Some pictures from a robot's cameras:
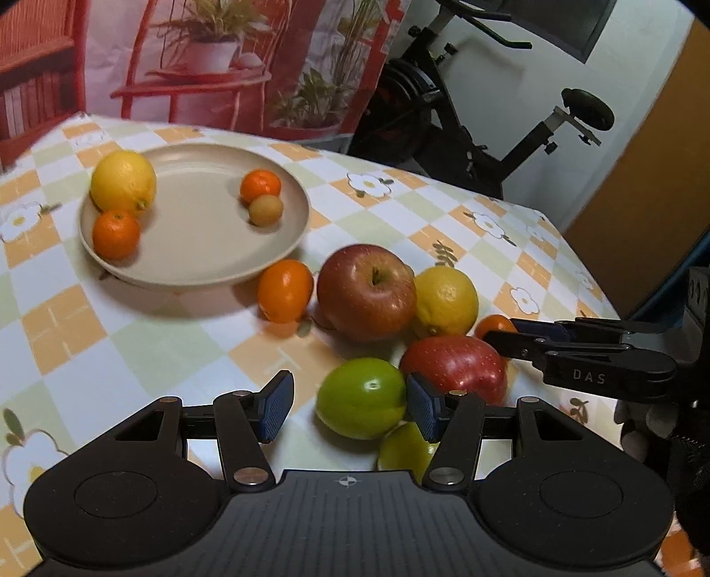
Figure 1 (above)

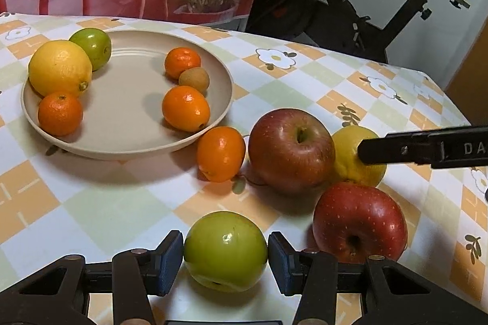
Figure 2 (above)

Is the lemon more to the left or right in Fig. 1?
left

